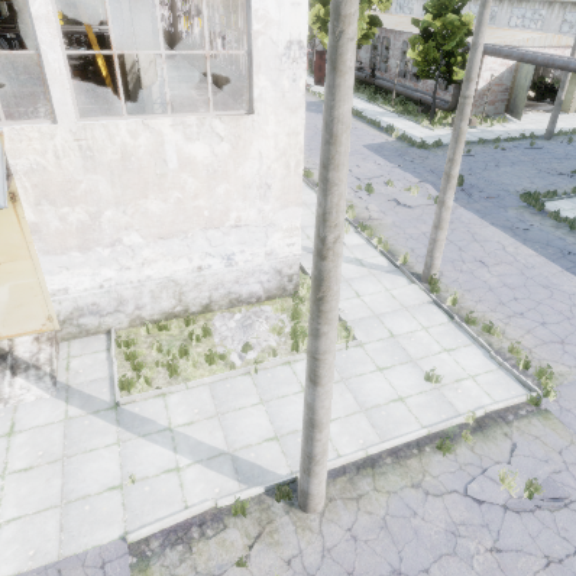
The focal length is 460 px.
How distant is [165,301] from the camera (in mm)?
12623

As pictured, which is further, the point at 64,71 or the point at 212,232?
the point at 212,232

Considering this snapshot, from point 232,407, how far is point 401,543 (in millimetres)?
4356

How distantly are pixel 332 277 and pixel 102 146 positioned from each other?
688 centimetres

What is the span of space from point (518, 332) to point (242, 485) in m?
8.59

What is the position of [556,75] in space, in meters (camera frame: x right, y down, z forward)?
(30.79, -24.36, 50.27)

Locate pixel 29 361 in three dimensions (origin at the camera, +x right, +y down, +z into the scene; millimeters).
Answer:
(-5998, 1672, 11292)

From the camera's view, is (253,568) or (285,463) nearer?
(253,568)

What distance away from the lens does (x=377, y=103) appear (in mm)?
36787

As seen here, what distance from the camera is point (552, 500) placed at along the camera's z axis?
8.55m

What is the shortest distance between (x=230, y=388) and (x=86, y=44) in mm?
54702

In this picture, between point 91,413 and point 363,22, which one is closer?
point 91,413

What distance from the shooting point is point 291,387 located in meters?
10.9

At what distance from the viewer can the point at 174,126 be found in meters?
10.3

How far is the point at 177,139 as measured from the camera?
10.5 m

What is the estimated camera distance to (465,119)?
1184 centimetres

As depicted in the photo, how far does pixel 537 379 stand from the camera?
11.0 metres

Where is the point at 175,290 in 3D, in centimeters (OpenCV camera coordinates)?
(-295, 2, 1254)

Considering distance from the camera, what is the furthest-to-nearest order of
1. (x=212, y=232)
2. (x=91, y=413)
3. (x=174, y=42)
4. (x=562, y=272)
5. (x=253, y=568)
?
1. (x=174, y=42)
2. (x=562, y=272)
3. (x=212, y=232)
4. (x=91, y=413)
5. (x=253, y=568)

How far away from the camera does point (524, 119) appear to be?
3425 cm

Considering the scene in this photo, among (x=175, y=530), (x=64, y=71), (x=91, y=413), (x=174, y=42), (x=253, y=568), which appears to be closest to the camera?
(x=253, y=568)

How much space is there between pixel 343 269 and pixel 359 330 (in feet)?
10.5

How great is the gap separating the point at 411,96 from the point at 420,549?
34627 mm
